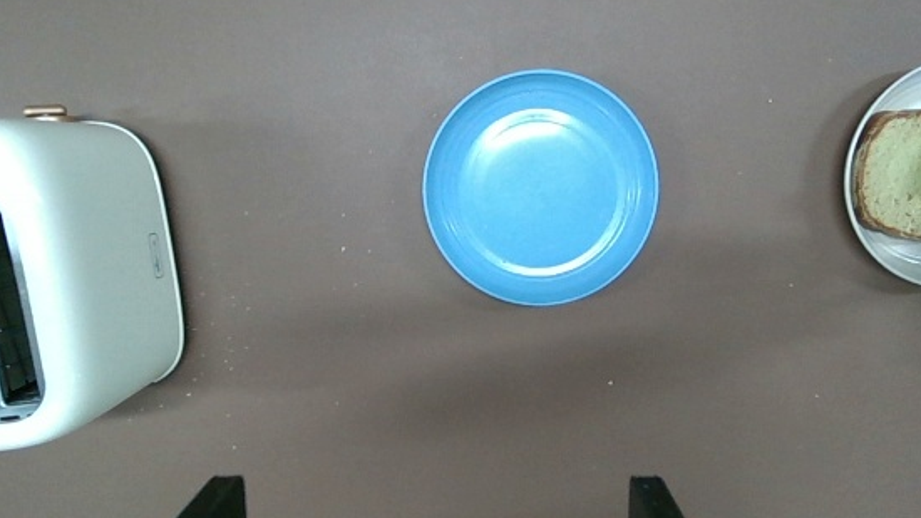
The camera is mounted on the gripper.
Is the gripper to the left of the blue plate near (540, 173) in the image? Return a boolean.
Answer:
true
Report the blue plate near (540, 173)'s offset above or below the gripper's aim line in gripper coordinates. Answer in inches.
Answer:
3.4 inches up
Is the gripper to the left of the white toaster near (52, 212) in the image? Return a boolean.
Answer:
false
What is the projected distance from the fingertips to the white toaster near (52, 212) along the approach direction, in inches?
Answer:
10.3 inches
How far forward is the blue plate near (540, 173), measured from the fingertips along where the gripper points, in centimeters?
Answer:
40.6 centimeters
